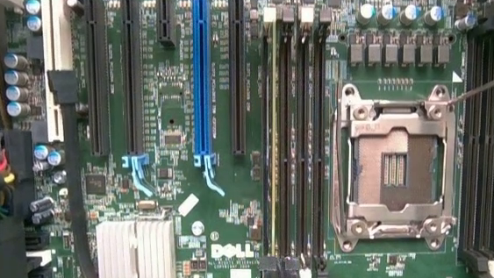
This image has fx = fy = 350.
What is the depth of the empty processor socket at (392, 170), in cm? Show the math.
True size ≈ 8.4 cm
Edge pixels: (392, 238), (394, 100)
Size in pixels = √((394 - 392)² + (238 - 100)²) = 138 px
Distance from the camera = focal length × true size / size in pixels = 350 × 8.4 / 138 = 21.3 cm
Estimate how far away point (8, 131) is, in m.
0.189
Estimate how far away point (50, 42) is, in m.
0.188
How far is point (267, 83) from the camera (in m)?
0.200
